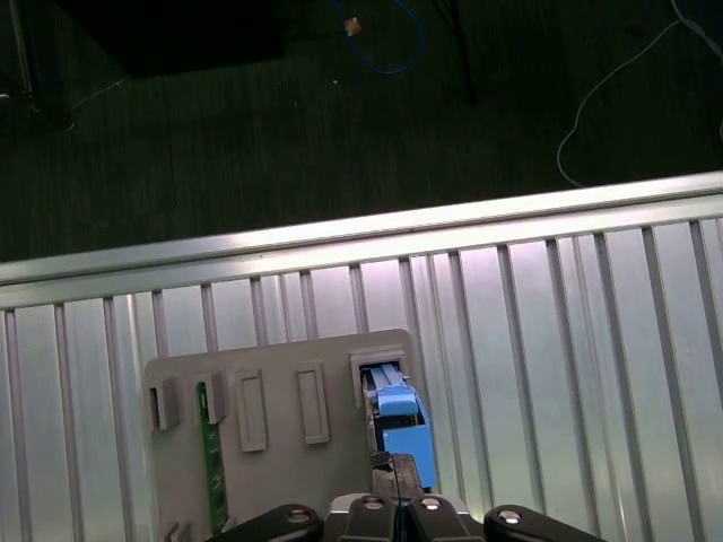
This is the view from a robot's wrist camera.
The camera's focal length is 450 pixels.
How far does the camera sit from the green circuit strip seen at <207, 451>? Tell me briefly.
Depth: 12.5 inches.
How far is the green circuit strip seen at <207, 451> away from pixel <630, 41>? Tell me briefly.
About 57.5 inches apart.
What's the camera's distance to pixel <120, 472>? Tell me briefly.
That's 13.5 inches.
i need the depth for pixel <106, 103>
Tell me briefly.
Depth: 46.5 inches.
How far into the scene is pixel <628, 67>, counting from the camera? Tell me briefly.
It's 47.6 inches away.
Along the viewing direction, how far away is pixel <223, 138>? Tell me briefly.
About 46.4 inches from the camera.
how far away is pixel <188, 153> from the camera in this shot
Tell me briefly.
Its depth is about 46.3 inches.
